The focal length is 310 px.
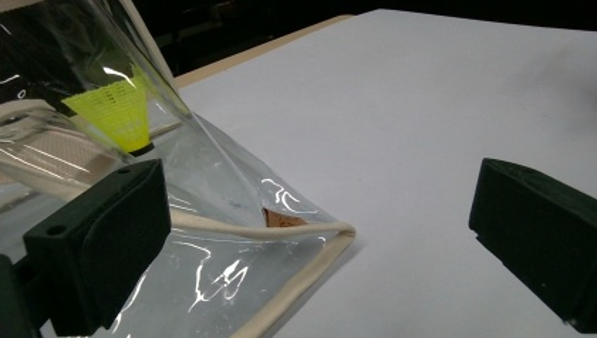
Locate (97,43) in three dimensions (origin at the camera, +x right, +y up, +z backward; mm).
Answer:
(-162, 102, -245)

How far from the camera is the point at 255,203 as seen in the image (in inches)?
8.99

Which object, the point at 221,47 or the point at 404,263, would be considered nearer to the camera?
the point at 404,263

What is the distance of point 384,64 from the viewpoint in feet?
1.40

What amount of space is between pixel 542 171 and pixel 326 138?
0.18m

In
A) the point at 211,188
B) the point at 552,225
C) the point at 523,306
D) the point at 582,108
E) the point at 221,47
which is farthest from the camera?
the point at 221,47

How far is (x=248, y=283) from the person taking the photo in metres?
0.17

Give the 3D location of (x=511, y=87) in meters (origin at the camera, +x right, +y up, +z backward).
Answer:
(0.244, 0.094, -0.351)

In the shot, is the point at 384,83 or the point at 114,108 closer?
the point at 114,108

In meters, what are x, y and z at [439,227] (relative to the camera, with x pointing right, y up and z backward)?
(0.094, -0.039, -0.203)

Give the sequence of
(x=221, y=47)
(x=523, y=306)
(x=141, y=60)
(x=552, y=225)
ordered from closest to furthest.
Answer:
(x=552, y=225) < (x=523, y=306) < (x=141, y=60) < (x=221, y=47)

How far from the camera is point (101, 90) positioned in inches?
9.79

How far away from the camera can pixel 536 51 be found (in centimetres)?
42.2

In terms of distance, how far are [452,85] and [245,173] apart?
27.0 cm

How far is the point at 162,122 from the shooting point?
0.32 meters

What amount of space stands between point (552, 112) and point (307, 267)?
0.30 m

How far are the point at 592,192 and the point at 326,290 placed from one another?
0.671 ft

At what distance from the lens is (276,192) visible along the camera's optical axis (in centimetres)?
24.0

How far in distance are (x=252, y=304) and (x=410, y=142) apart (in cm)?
19.7

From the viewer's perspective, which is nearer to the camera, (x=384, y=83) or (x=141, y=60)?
(x=141, y=60)

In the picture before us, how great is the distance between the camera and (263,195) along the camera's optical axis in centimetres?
23.8

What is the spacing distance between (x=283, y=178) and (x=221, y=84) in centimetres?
22.2

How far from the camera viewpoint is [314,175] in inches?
10.00
